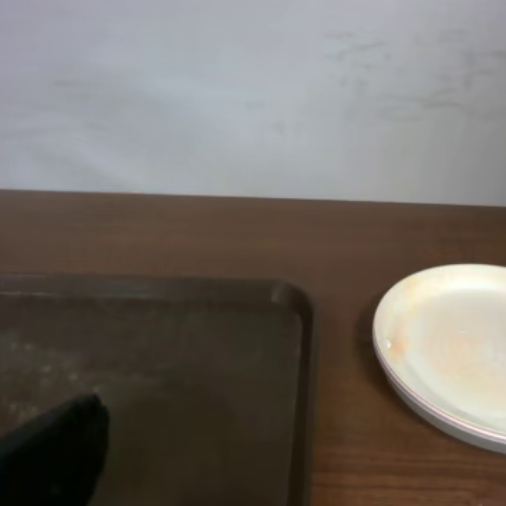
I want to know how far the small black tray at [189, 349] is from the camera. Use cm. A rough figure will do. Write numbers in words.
Thirty-six centimetres
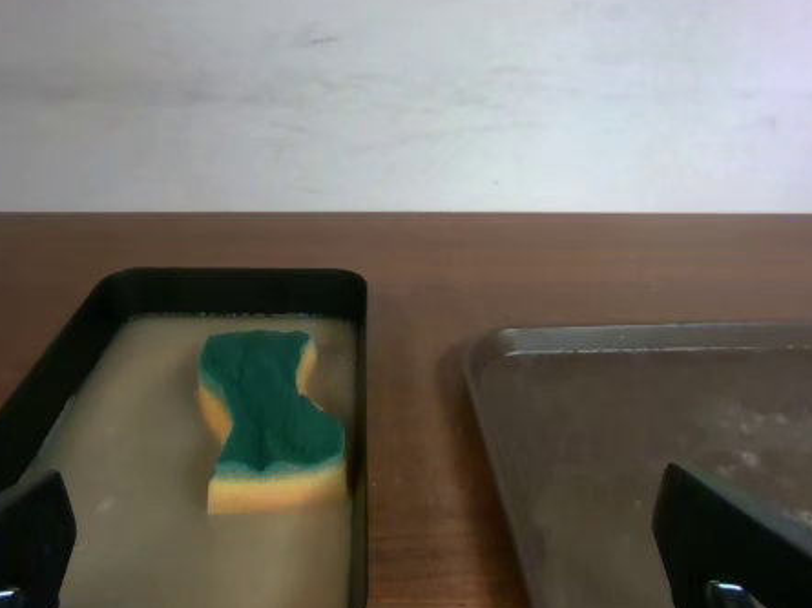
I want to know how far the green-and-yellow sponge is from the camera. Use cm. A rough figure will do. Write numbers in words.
Twenty-eight centimetres
